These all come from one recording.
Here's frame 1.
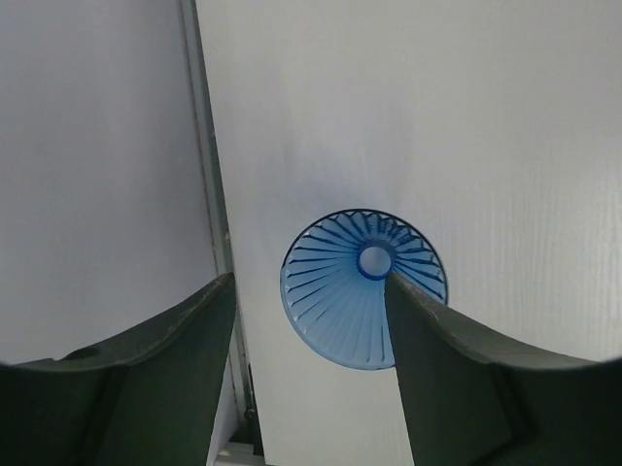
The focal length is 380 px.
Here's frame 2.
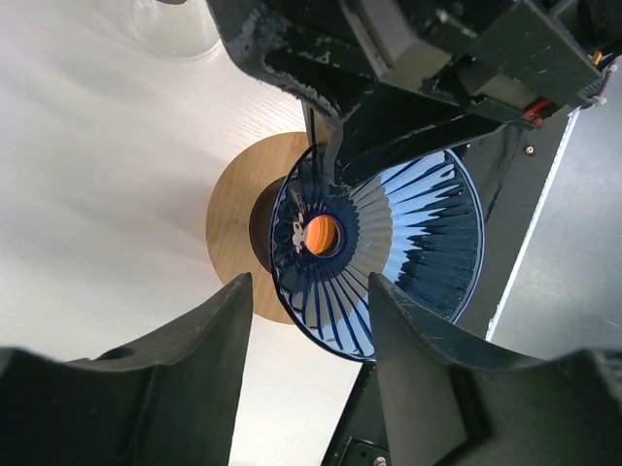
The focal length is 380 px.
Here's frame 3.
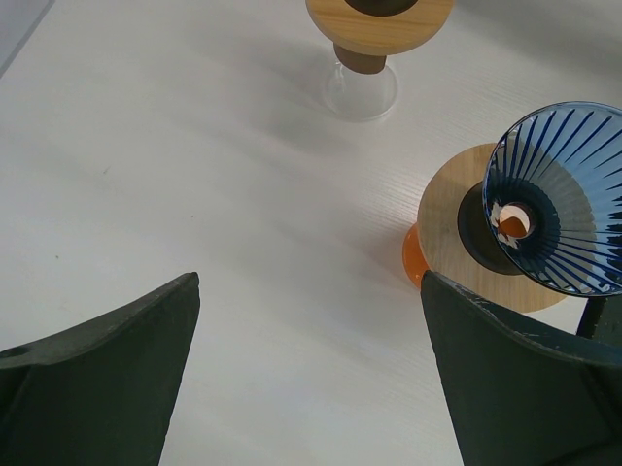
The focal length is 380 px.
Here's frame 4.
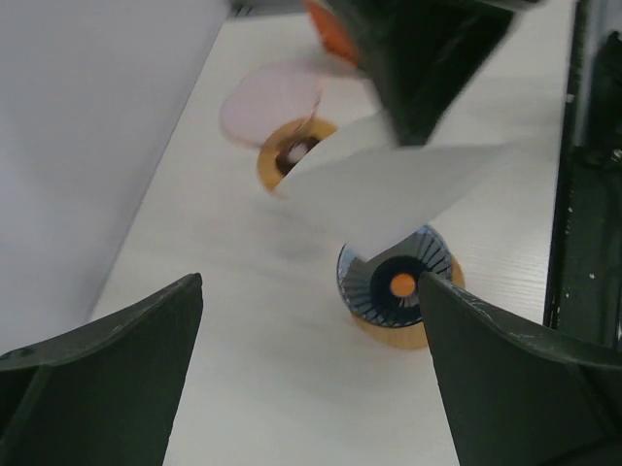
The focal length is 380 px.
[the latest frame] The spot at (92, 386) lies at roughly 3.0 inches from the camera.
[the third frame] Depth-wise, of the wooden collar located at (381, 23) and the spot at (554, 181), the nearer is the spot at (554, 181).
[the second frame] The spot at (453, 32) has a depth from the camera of 2.4 inches.
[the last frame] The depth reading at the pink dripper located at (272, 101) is 29.1 inches.
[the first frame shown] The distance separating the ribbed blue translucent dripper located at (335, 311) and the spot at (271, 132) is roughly 5.8 inches.
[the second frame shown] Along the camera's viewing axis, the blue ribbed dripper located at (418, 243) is 7.0 inches out.
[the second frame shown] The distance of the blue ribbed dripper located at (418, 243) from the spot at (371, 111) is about 3.1 inches.
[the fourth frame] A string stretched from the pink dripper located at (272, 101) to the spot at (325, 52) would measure 5.6 inches.
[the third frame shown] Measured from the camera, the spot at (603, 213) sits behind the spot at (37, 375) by 6.4 inches.
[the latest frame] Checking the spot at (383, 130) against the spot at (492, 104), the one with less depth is the spot at (383, 130).
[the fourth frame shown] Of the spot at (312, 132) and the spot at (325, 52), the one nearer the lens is the spot at (312, 132).
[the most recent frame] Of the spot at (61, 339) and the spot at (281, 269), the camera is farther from the spot at (281, 269).
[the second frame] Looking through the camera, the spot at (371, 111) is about 4.8 inches away.
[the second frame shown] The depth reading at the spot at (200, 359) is 3.1 inches.
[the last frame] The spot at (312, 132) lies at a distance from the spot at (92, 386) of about 17.7 inches.
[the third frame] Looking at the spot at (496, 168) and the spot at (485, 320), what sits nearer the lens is the spot at (485, 320).
